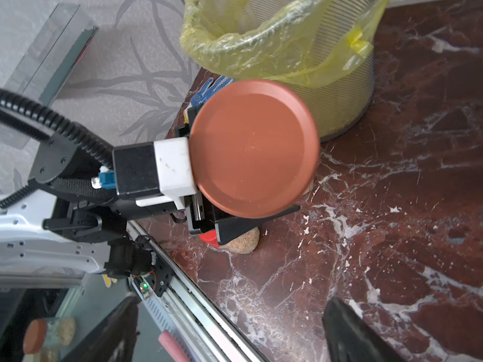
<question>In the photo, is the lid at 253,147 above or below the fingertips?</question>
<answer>Above</answer>
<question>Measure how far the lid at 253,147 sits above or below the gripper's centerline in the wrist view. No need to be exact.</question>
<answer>4 centimeters up</answer>
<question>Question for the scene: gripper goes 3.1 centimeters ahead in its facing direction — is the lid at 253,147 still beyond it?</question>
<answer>Yes</answer>
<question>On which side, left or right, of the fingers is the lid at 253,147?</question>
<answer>Right</answer>
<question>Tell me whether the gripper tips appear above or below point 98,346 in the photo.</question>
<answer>Above</answer>
